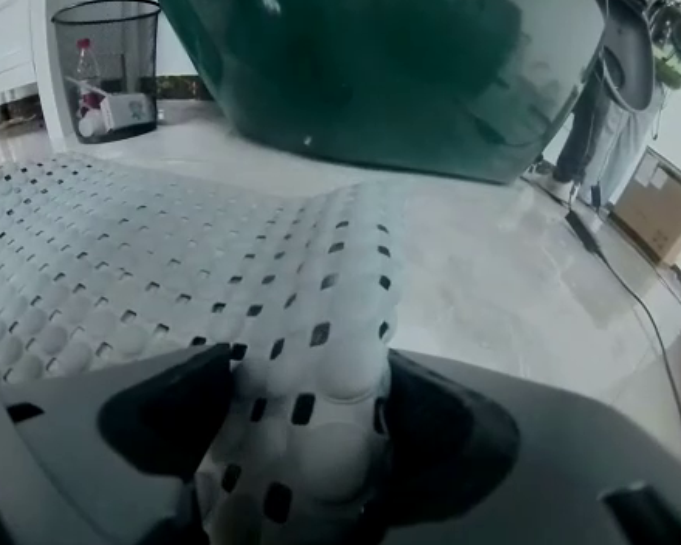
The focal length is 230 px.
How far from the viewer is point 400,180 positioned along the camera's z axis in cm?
39.0

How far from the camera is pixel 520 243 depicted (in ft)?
1.093

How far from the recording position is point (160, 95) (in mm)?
556

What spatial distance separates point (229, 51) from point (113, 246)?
0.321m

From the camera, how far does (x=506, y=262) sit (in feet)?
0.927

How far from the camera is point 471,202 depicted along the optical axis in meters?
0.403

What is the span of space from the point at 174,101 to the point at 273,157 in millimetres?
654

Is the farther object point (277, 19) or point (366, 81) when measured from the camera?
point (366, 81)

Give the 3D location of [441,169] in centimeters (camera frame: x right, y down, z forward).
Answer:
(21.2, -20.2, 44.0)

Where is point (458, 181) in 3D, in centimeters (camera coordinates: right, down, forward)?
(26.3, -18.8, 47.0)

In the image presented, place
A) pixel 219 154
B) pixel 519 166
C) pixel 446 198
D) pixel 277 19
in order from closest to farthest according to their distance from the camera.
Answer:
pixel 277 19
pixel 219 154
pixel 446 198
pixel 519 166

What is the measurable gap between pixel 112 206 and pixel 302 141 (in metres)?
0.297

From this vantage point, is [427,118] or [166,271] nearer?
[166,271]

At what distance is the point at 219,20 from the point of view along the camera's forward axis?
18.1 centimetres

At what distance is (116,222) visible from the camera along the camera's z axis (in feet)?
0.397

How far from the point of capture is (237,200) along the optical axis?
170 millimetres

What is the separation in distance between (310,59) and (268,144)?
0.582 feet
